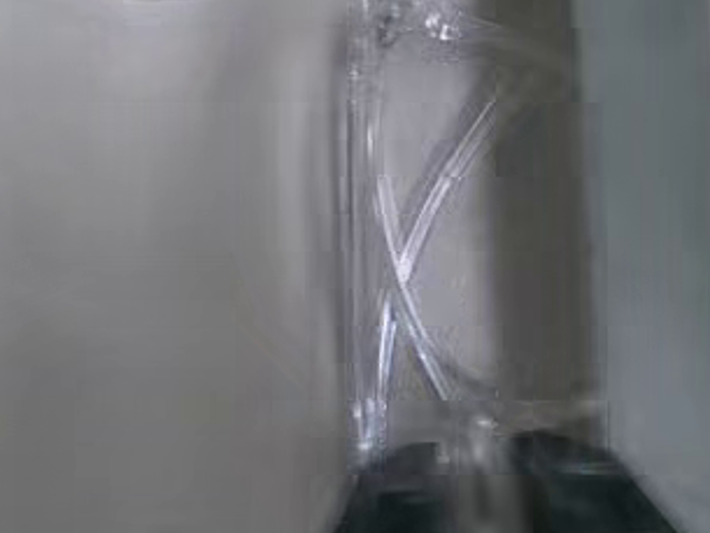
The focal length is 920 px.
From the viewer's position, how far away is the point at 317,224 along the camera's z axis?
121 millimetres

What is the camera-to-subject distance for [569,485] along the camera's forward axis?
0.08 m

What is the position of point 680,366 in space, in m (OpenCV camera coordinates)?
(0.037, 0.011, 0.103)

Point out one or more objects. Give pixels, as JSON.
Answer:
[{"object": "clear glasses", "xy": [427, 285]}]

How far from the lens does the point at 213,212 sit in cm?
12.5

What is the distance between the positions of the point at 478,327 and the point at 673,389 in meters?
0.02

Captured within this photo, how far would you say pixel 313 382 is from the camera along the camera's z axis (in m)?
0.12

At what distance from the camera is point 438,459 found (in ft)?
0.29

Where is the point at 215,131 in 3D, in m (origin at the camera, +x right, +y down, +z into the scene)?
(-0.019, -0.018, 0.129)

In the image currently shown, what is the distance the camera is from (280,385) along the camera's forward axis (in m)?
0.12

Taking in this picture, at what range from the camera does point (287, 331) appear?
118 millimetres

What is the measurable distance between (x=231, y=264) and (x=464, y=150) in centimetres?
3.4

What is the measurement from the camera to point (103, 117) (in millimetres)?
133

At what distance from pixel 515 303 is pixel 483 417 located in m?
0.01
